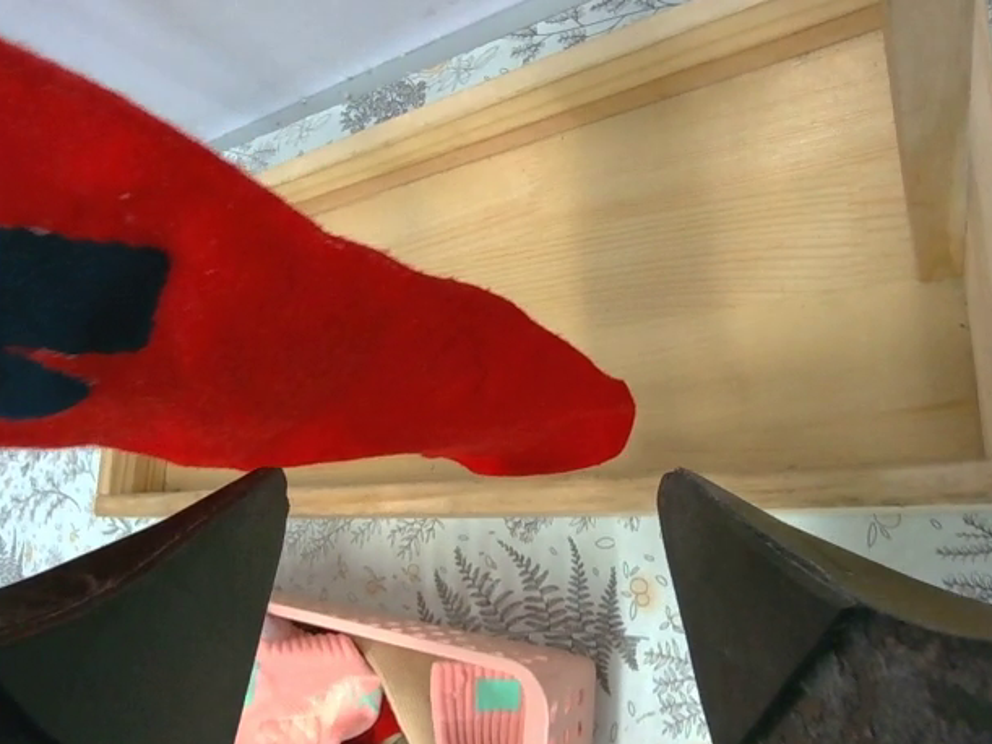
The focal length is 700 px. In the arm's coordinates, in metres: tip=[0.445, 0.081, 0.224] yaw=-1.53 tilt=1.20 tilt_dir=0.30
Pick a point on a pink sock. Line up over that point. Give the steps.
Pink sock: at (314, 697)
Going straight down, the gripper lands at: (733, 530)
Gap right in the picture ≈ -0.223 m
Gap up in the picture ≈ -0.085 m
Picture right, in the arm's axes = (cos(yaw), sin(yaw)) = (cos(-1.53), sin(-1.53)) = (0.041, -0.999)
Picture up, in the arm's axes = (-sin(yaw), cos(yaw)) = (0.999, 0.041)
Move = gap right · picture right + gap up · picture up = -0.223 · (0.041, -0.999) + (-0.085) · (0.999, 0.041) = (-0.094, 0.219) m
New position = tip + move = (0.445, 0.081) + (-0.094, 0.219) = (0.351, 0.300) m
Distance to move = √((-0.094)² + 0.219²) = 0.238 m
Already lined up (within 0.02 m)? 0.238 ≥ 0.02, so no
